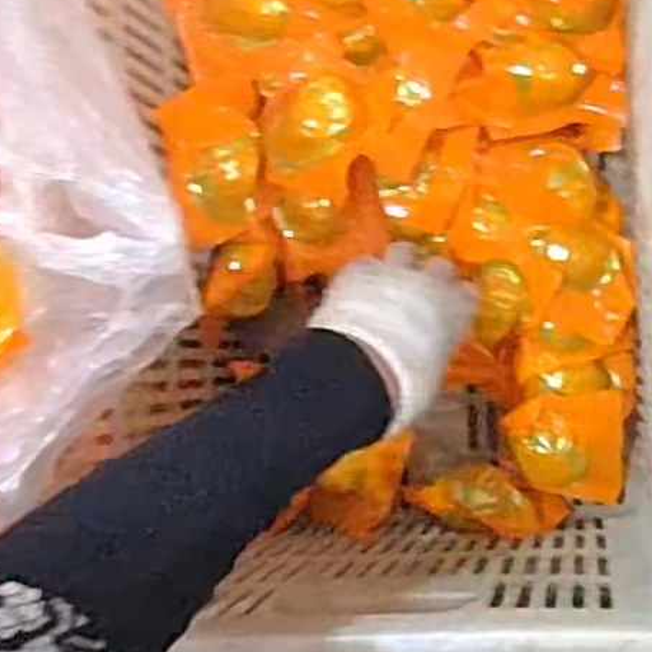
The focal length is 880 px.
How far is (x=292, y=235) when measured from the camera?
1.963 feet

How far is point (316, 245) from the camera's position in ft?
1.94

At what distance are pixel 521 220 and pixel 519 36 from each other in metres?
0.12

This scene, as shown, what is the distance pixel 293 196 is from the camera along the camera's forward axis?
58.1cm

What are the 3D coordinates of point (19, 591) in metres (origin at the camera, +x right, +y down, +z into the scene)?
(-0.087, 0.078, 0.290)

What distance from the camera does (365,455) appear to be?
0.61 meters

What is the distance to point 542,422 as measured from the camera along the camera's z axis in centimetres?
55.3

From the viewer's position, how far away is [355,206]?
582 mm

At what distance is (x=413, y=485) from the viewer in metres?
0.61

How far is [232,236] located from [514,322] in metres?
0.19

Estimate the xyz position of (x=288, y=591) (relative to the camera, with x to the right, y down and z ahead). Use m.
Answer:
(-0.016, 0.136, 0.473)

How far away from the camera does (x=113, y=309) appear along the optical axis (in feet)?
1.33

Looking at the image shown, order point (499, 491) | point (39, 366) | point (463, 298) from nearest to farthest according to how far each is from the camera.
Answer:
1. point (39, 366)
2. point (463, 298)
3. point (499, 491)

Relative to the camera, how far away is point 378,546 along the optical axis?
21.69 inches

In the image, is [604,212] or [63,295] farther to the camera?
[604,212]

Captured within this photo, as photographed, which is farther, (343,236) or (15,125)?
(343,236)

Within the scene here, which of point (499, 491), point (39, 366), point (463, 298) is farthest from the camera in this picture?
point (499, 491)

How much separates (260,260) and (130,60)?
0.491ft

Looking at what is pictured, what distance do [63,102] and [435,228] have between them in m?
0.26

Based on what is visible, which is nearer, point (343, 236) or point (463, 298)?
point (463, 298)

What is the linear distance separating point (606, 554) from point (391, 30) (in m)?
0.35

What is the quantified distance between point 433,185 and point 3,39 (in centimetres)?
27.0

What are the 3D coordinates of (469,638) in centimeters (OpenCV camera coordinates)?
(6.2, 13.1, 36.9)
